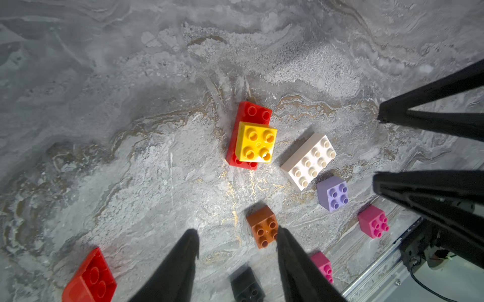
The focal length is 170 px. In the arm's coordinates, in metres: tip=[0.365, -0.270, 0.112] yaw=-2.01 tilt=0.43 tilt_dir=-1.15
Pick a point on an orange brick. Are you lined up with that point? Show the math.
Orange brick: pixel (263, 222)
Spot straight below the gripper: (212, 178)
Gap right in the image ≈ 0.055 m
Gap up in the image ≈ -0.051 m
Image right, in the arm's axes = (cos(yaw), sin(yaw)) = (cos(-2.01), sin(-2.01)) = (-0.425, -0.905)
Image up, in the arm's axes = (-sin(yaw), cos(yaw)) = (0.905, -0.425)
Move = gap right × image right + gap up × image up = 0.055 × (-0.425, -0.905) + (-0.051) × (0.905, -0.425) = (-0.070, -0.028) m
New position = tip + move = (0.365, -0.270) + (-0.070, -0.028) = (0.295, -0.298) m
Distance to move = √((-0.070)² + (-0.028)²) = 0.075 m
Lined up (within 0.02 m)? 0.075 ≥ 0.02, so no
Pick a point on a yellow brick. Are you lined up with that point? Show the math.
Yellow brick: pixel (256, 136)
Spot straight below the gripper: (212, 178)
Gap right in the image ≈ 0.034 m
Gap up in the image ≈ 0.047 m
Image right, in the arm's axes = (cos(yaw), sin(yaw)) = (cos(-2.01), sin(-2.01)) = (-0.425, -0.905)
Image up, in the arm's axes = (-sin(yaw), cos(yaw)) = (0.905, -0.425)
Move = gap right × image right + gap up × image up = 0.034 × (-0.425, -0.905) + 0.047 × (0.905, -0.425) = (0.028, -0.051) m
New position = tip + move = (0.365, -0.270) + (0.028, -0.051) = (0.393, -0.321) m
Distance to move = √(0.028² + (-0.051)²) = 0.058 m
Lined up (within 0.02 m)? 0.058 ≥ 0.02, so no
